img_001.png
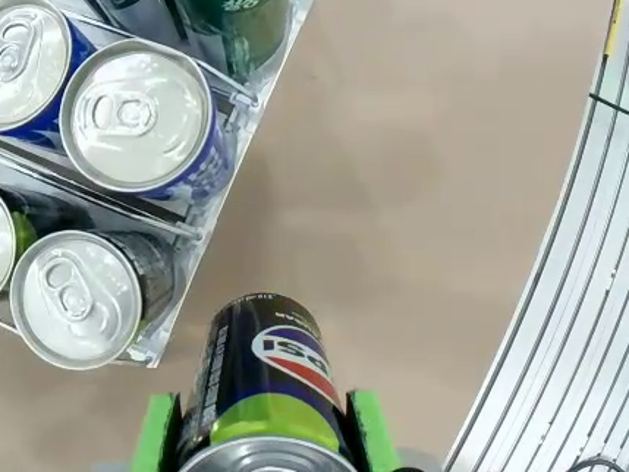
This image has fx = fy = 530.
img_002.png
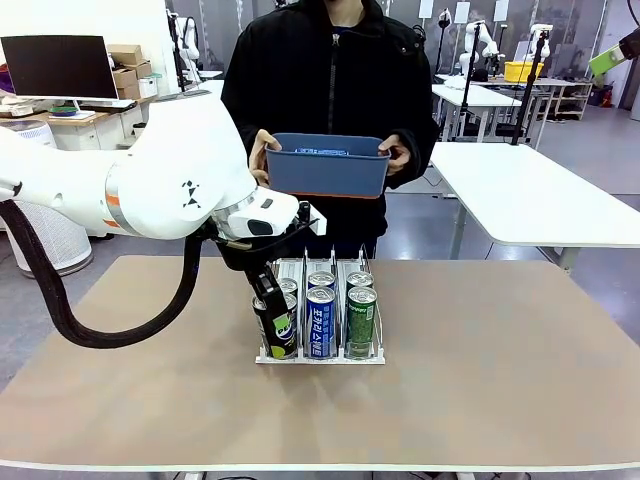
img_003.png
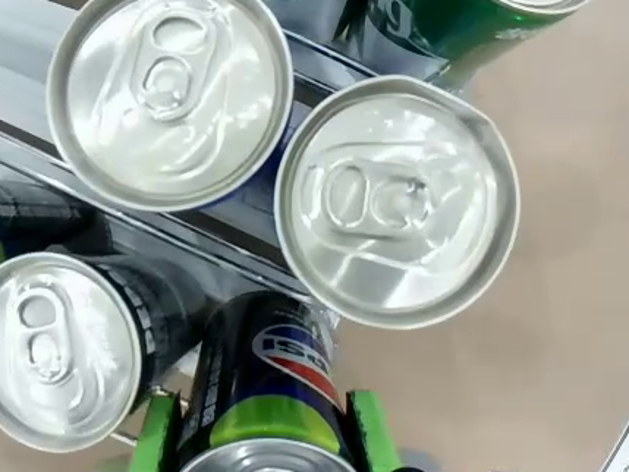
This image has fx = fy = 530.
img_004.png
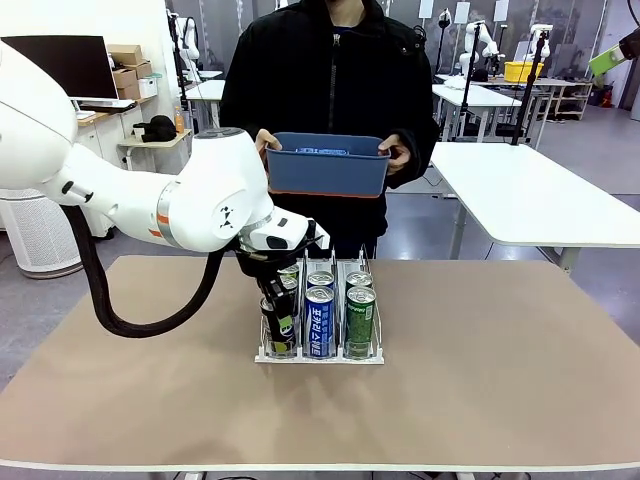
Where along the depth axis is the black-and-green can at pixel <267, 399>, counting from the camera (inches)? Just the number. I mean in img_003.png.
4.8
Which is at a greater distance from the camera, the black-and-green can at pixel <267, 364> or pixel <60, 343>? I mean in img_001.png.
pixel <60, 343>
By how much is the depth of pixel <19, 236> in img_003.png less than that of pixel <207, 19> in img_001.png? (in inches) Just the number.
1.9
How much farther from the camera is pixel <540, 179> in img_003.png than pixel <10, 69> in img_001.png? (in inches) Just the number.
3.9
